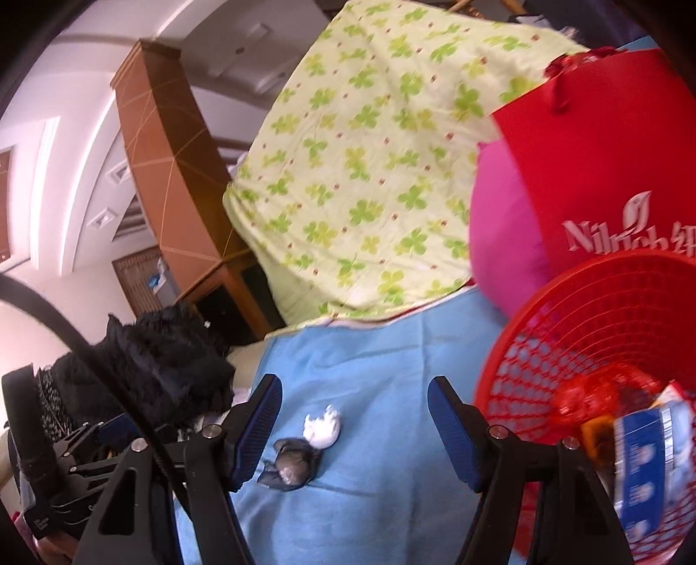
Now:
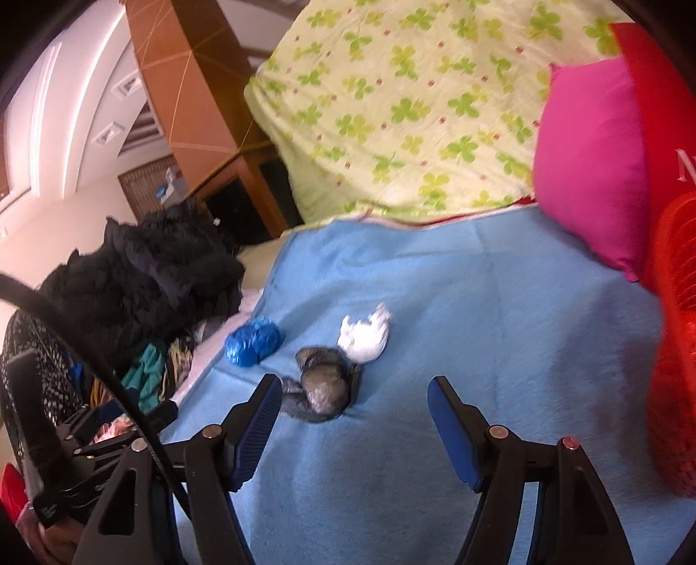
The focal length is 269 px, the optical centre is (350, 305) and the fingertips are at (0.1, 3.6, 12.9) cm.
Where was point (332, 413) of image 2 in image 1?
[297, 484]
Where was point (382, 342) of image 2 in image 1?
[334, 433]
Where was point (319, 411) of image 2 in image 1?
[288, 483]
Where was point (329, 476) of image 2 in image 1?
[296, 525]
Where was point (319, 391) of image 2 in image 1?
[287, 468]
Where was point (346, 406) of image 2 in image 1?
[307, 479]
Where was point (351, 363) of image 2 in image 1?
[313, 449]
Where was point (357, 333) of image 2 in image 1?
[316, 427]
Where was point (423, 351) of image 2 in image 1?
[365, 437]
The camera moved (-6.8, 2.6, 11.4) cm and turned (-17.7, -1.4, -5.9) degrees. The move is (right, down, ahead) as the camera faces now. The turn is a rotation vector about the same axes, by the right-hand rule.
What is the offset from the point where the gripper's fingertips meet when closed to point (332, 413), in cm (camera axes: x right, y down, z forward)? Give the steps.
Same point in image 1: (297, 484)
Lens distortion: too large to triangulate
Depth ≈ 25.8 cm
Right of the camera ≈ -1.9 cm
Down from the camera ≈ 11.0 cm
Offset = (right, down, depth) - fingertips = (-1.9, 11.0, 25.8) - (0.1, 3.6, 12.9) = (-2.0, 7.4, 12.9) cm
Between the fingers? no
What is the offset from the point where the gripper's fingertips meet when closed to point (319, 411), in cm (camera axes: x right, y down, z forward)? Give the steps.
Same point in image 1: (288, 483)
Lens distortion: too large to triangulate
Depth ≈ 25.8 cm
Right of the camera ≈ -3.2 cm
Down from the camera ≈ 10.9 cm
Offset = (right, down, depth) - fingertips = (-3.2, 10.9, 25.8) - (0.1, 3.6, 12.9) = (-3.3, 7.3, 12.9) cm
Between the fingers? no
